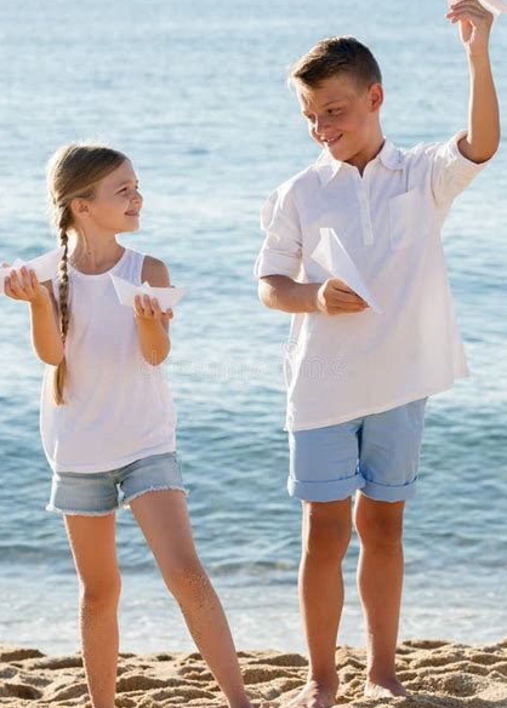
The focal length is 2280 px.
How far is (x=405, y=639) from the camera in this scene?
31.8 feet

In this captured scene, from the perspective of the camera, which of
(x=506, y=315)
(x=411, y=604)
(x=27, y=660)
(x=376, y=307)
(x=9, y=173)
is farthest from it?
(x=9, y=173)

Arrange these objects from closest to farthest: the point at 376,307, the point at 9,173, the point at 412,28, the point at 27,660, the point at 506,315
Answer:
1. the point at 376,307
2. the point at 27,660
3. the point at 506,315
4. the point at 9,173
5. the point at 412,28

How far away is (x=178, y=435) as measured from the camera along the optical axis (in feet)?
48.9

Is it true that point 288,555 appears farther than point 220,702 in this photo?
Yes

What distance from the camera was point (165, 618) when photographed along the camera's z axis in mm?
10473

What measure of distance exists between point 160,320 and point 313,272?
51 centimetres

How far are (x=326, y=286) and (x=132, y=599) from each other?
517cm

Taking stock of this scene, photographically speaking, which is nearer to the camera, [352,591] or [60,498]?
[60,498]

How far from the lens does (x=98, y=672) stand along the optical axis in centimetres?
640

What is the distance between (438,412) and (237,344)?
300 centimetres

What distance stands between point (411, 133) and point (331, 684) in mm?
32425

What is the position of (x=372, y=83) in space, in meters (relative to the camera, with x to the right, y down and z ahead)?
(0.33, -0.75, 6.28)

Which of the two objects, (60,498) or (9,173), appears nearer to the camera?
(60,498)

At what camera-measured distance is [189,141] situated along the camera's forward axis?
123 ft

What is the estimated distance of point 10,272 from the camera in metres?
5.94

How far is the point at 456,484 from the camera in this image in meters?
13.7

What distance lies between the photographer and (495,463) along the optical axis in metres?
14.3

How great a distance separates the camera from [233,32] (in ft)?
255

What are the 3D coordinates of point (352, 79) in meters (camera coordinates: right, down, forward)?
(0.27, -0.75, 6.20)

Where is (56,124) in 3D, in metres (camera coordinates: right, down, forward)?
(-3.62, -4.22, 41.90)

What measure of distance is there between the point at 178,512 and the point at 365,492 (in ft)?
2.17

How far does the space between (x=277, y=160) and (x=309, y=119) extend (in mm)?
28132
